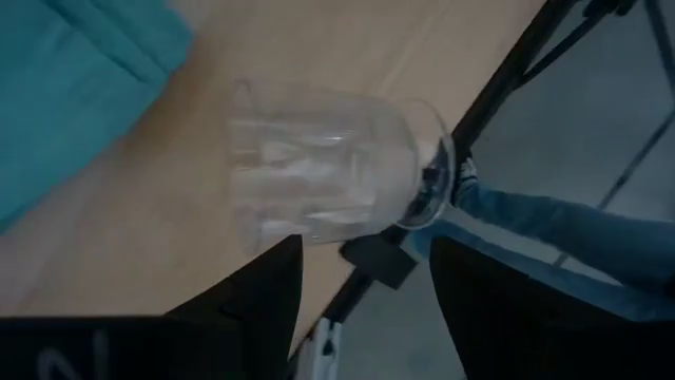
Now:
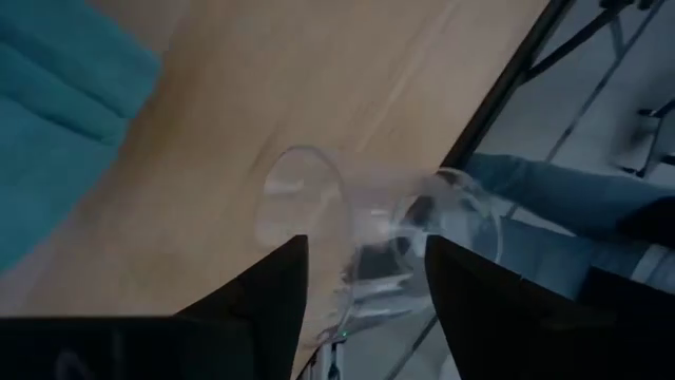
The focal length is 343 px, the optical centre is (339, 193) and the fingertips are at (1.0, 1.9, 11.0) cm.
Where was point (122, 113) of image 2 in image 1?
[163, 67]
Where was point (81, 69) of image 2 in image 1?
[138, 28]
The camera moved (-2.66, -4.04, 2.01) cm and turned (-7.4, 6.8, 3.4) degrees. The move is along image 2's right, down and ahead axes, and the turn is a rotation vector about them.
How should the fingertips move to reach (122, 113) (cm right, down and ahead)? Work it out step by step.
Same point in image 1: (163, 67)
Lens distortion: small
With the camera's turn undone = (163, 67) rotated by (7.4, -6.8, -3.4) degrees = (85, 15)
Disparity in y = 15 - 113 = -98 px
Pixels from centre = 15 - 193 = -178 px
Depth = (focal length * move down - pixels from centre * move ahead) / disparity = (343 * (-4.04) - (-178) * 2.01) / (-98) = (-1385.72 - (-357.78)) / (-98) = -1027.94 / (-98) = 10.5 cm
Right of the camera = (x - centre x) * depth / focal length = (122 - 339) * 10.5 / 343 = -6.6 cm
Down from the camera = (y - centre y) * depth / focal length = (113 - 193) * 10.5 / 343 = -2.4 cm
Offset = (right, down, depth) - fingertips = (-6.6, -2.4, 10.5) - (1.0, 1.9, 11.0) = (-7.6, -4.3, -0.5) cm
Between the fingers? no
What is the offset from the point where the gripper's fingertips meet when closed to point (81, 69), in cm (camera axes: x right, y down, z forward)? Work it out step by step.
Same point in image 1: (138, 28)
Lens distortion: small
With the camera's turn undone = (138, 28) rotated by (7.4, -6.8, -3.4) degrees = (47, -33)
Disparity in y = -33 - 69 = -102 px
Pixels from centre = -33 - 193 = -226 px
Depth = (focal length * move down - pixels from centre * move ahead) / disparity = (343 * (-4.04) - (-226) * 2.01) / (-102) = (-1385.72 - (-454.26)) / (-102) = -931.46 / (-102) = 9.1 cm
Right of the camera = (x - centre x) * depth / focal length = (81 - 339) * 9.1 / 343 = -6.8 cm
Down from the camera = (y - centre y) * depth / focal length = (69 - 193) * 9.1 / 343 = -3.3 cm
Offset = (right, down, depth) - fingertips = (-6.8, -3.3, 9.1) - (1.0, 1.9, 11.0) = (-7.8, -5.2, -1.9) cm
Between the fingers? no
